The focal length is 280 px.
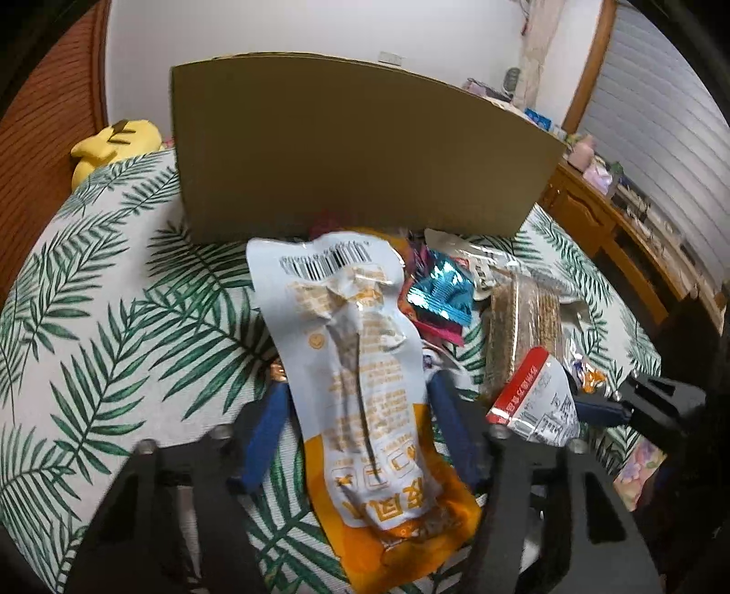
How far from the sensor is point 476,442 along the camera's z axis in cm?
7.1

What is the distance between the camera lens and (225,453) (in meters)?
0.066

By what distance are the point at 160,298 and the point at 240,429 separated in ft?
0.363

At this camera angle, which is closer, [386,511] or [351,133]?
[386,511]

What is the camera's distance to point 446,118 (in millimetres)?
142

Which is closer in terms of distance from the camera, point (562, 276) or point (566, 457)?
point (566, 457)

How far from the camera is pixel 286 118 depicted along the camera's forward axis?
0.396 feet

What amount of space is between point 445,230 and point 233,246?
0.564 ft

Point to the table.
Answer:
(114, 297)

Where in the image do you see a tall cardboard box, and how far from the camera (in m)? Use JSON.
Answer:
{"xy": [356, 156], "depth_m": 0.153}

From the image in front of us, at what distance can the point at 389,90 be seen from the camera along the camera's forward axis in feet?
0.395

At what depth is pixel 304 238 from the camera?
0.196 m

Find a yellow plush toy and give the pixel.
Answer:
(114, 142)

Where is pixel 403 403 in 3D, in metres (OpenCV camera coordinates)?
(0.015, 0.038, 0.101)

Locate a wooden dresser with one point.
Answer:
[616,229]

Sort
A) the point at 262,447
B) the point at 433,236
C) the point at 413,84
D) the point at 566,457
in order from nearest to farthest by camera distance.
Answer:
the point at 566,457
the point at 262,447
the point at 413,84
the point at 433,236

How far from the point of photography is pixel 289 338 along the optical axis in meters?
0.104

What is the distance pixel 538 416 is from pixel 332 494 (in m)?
0.104

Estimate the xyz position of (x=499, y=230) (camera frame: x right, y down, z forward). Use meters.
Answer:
(0.138, -0.074, 0.253)

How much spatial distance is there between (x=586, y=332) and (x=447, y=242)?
0.164 meters

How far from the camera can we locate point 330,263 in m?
0.120
